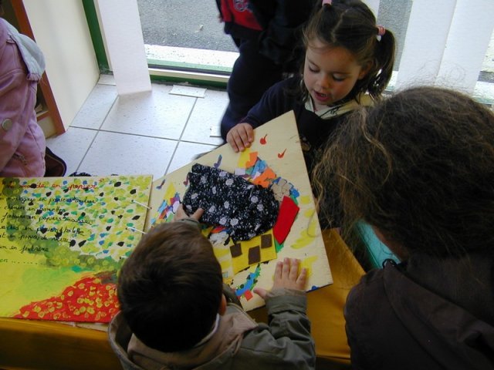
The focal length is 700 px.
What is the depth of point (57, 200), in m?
1.773
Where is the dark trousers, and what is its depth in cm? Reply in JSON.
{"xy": [248, 82], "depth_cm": 213.1}
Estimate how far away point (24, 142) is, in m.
1.922
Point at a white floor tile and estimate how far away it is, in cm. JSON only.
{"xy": [127, 155], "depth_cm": 244.3}
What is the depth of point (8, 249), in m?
1.664
